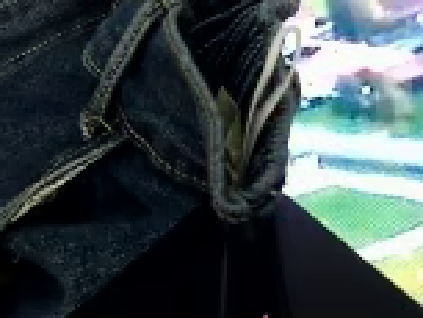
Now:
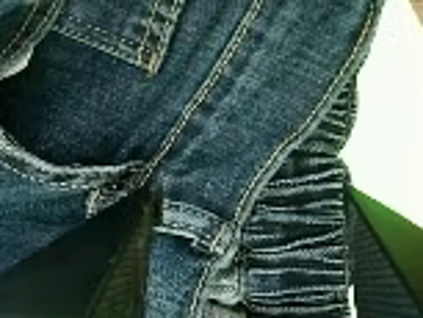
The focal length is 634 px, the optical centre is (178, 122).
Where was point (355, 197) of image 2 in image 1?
on the gripper
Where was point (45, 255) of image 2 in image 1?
on the gripper
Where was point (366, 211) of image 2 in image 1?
on the gripper
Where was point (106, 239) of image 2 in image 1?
on the gripper
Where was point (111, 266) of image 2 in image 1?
on the gripper
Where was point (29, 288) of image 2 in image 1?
on the gripper
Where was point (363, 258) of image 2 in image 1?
on the gripper
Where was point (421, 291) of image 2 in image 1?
on the gripper
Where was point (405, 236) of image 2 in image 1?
on the gripper
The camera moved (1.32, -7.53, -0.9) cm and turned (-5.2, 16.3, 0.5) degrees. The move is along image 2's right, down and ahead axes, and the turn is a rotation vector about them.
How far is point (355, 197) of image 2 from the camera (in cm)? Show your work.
Same point in image 1: it moves with the camera, so can't triangulate
Estimated depth ≈ 15.3 cm
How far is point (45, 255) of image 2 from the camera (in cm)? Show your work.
Same point in image 1: it moves with the camera, so can't triangulate
Estimated depth ≈ 12.0 cm
